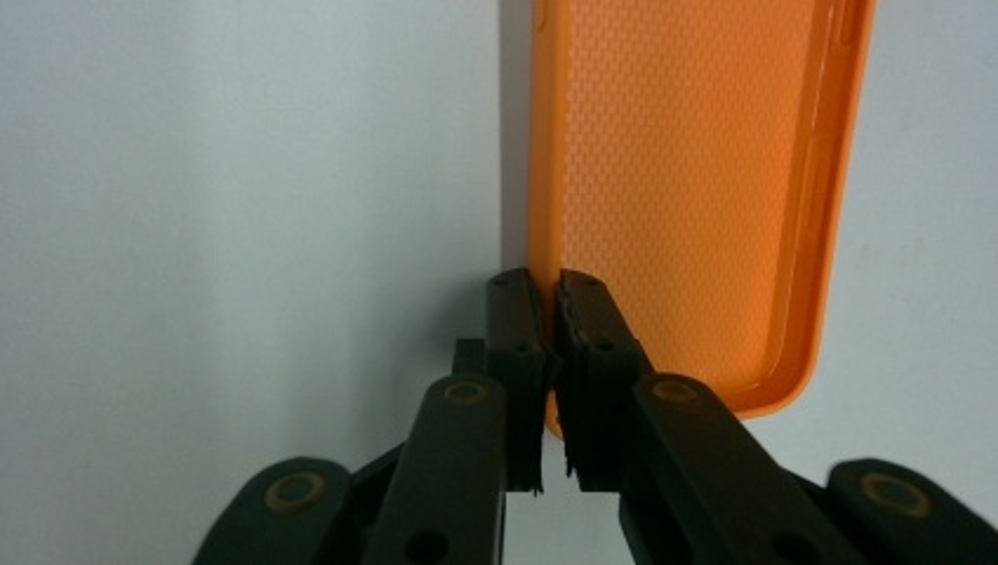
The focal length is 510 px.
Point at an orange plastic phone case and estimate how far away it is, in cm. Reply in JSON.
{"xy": [695, 95], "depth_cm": 9.5}
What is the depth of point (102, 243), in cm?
8.1
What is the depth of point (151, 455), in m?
0.09
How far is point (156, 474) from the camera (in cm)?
9.0
